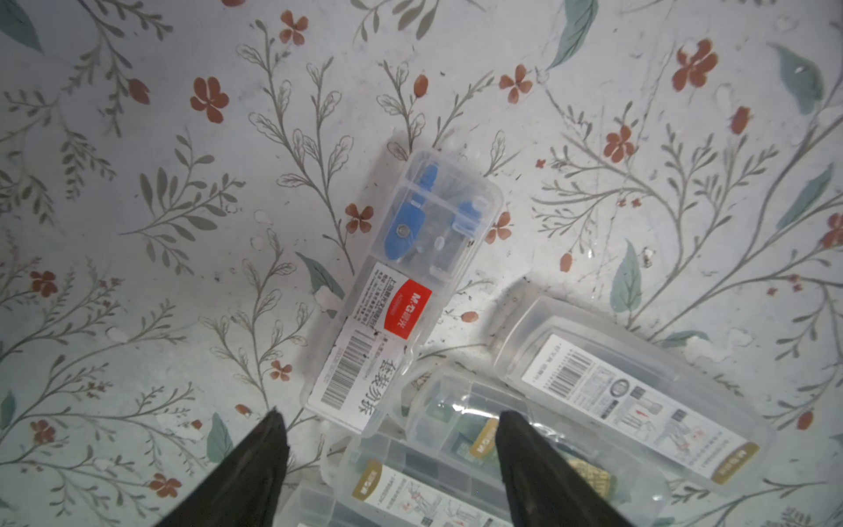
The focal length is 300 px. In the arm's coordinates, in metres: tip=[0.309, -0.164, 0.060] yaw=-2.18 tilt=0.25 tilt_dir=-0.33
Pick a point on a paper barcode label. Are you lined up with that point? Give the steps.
Paper barcode label: at (566, 372)
Spot straight below the gripper: (408, 356)
Error right in the picture ≈ 0.070 m
Error up in the picture ≈ -0.004 m
Picture right, in the arm's axes = (cos(yaw), sin(yaw)) = (cos(-2.18), sin(-2.18)) = (-0.572, -0.820)
Picture up, in the arm's axes = (-sin(yaw), cos(yaw)) = (0.820, -0.572)
Move = error right × picture right + error up × picture up = 0.070 × (-0.572, -0.820) + (-0.004) × (0.820, -0.572) = (-0.043, -0.055) m
Target = tip + move = (0.309, -0.164) + (-0.043, -0.055) = (0.266, -0.219) m
Distance to move = √((-0.043)² + (-0.055)²) = 0.070 m
Lined up (within 0.02 m)? 0.070 ≥ 0.02, so no
